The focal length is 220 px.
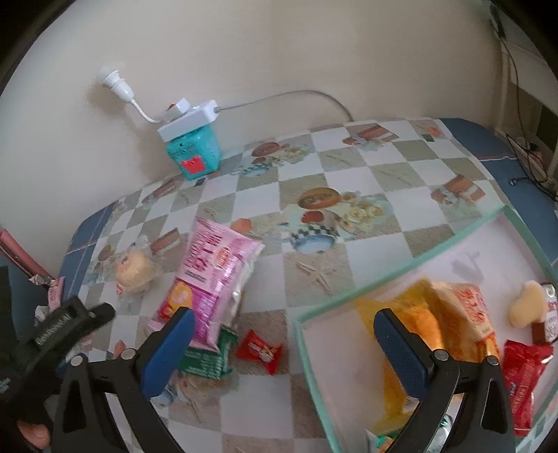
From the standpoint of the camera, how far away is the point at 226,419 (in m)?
0.140

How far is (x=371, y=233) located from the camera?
8.43 inches

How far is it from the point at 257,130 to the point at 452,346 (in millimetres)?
439

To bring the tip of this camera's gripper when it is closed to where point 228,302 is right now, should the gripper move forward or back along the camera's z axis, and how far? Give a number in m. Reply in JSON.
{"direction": "forward", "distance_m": 0.032}

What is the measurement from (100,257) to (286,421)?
1.490ft

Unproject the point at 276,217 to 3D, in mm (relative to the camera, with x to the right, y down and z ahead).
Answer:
(-7, -35, 261)

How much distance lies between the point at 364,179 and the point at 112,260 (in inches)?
17.72

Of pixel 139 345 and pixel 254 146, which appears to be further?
pixel 254 146

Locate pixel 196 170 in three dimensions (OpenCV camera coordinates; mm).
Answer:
(-160, -140, 360)

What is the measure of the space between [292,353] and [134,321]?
215 mm

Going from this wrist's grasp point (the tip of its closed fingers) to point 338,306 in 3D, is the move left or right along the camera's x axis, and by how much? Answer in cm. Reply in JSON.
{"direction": "right", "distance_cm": 4.1}

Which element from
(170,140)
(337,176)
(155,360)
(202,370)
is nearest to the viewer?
(155,360)

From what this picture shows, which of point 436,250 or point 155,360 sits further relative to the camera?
point 436,250

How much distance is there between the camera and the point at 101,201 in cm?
46.1

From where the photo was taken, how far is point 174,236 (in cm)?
29.4

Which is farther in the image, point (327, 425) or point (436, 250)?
point (436, 250)

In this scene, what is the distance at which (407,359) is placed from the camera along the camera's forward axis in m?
0.067

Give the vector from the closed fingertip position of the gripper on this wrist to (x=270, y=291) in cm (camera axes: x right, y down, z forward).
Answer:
(-1.3, 0.8, 7.8)

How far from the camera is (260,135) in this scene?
38.6 cm

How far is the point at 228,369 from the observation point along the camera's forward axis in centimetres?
15.5

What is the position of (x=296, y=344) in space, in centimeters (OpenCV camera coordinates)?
(1.2, 8.5, 17.1)

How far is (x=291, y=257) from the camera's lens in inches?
8.80

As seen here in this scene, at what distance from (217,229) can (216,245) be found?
19 millimetres

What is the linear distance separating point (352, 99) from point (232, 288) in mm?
397

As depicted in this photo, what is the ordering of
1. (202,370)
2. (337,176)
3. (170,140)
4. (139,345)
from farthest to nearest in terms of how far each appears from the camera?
1. (170,140)
2. (337,176)
3. (139,345)
4. (202,370)

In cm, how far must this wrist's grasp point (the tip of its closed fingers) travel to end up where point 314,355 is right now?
6.6

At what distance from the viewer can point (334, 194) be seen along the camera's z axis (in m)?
0.258
